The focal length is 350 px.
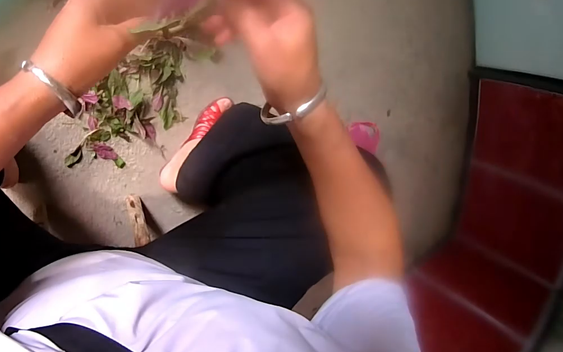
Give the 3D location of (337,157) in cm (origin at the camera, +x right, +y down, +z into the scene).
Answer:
(4.9, -1.5, 29.6)

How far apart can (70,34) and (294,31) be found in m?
0.157

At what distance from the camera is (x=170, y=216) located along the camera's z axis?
735 mm

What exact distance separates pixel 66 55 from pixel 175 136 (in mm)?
516

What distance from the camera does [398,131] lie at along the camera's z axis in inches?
45.21

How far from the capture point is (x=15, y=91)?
156 millimetres

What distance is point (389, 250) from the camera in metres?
0.344

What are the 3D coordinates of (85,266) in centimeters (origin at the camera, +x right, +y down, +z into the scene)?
(-18.3, 9.2, 28.6)

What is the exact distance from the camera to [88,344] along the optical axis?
17.2 cm

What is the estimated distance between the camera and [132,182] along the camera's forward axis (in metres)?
0.659

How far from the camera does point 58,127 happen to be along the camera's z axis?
535 millimetres

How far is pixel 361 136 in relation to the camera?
0.971m

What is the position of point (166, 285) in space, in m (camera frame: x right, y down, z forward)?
(-0.087, 0.088, 0.254)

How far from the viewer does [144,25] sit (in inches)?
8.15

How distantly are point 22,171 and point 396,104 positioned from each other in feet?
3.563
